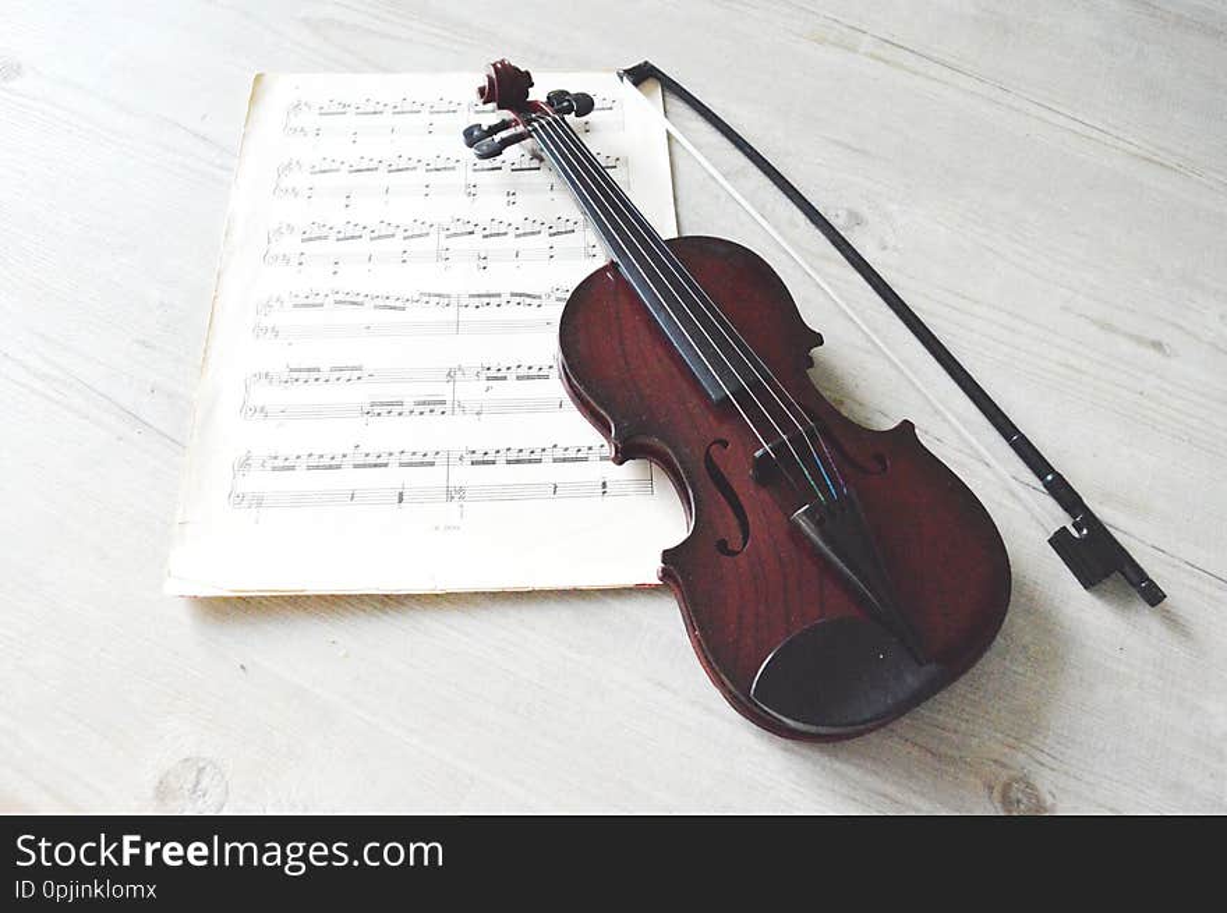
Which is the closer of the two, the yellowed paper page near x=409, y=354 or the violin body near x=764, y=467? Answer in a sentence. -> Looking at the yellowed paper page near x=409, y=354 and the violin body near x=764, y=467, what sits nearer the lens is the violin body.
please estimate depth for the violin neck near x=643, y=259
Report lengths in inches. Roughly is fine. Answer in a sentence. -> The z-distance from the camera to the violin neck near x=643, y=259 is 31 in.
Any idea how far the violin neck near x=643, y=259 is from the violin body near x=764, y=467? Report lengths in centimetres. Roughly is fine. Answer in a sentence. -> distance from the violin neck near x=643, y=259 to the violin body near x=764, y=467 is roughly 14 cm
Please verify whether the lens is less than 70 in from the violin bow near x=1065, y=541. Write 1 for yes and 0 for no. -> 1
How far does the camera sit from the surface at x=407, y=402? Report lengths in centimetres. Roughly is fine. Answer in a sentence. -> The surface at x=407, y=402 lies at roughly 79 cm from the camera.
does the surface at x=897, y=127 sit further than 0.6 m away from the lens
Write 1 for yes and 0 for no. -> 1
